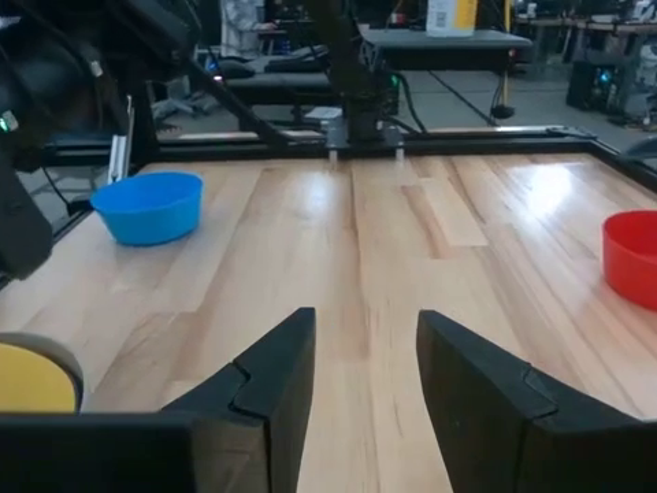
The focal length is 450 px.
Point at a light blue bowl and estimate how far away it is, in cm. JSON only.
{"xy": [143, 221], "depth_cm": 45.9}
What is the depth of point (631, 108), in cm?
388.9
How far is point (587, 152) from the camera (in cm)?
72.1
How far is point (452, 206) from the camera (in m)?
0.546
